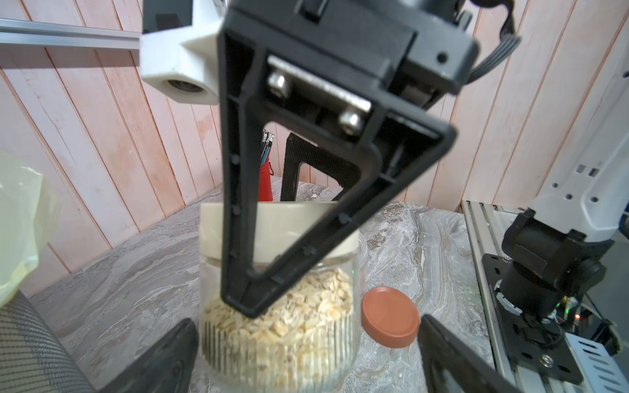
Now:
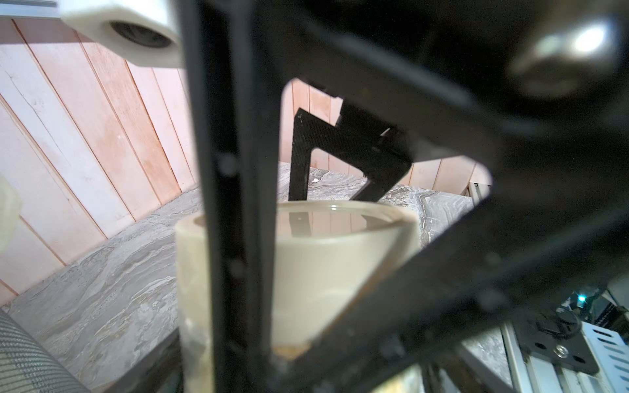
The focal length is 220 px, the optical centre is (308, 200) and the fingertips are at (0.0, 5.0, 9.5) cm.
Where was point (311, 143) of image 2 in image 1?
[298, 158]
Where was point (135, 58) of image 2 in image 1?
[177, 98]
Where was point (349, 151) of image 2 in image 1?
[326, 165]
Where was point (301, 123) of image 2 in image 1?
[291, 143]
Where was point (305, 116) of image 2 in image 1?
[294, 139]
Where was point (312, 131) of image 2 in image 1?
[300, 149]
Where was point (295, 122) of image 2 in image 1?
[287, 143]
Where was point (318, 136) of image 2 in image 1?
[304, 153]
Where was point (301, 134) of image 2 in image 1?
[291, 151]
